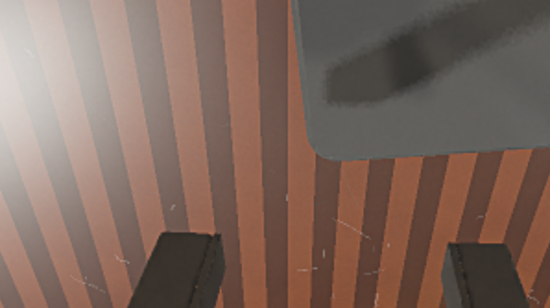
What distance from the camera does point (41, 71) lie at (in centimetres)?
15.9

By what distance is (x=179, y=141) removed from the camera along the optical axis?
0.167 meters

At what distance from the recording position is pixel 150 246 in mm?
192

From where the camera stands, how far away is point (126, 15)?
14.7 centimetres

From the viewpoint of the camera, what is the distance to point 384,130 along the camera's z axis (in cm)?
14.8

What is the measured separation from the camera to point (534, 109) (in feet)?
0.460

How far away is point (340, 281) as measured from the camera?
194 mm

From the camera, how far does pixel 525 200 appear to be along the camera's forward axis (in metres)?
0.167

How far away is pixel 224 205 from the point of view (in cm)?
17.9
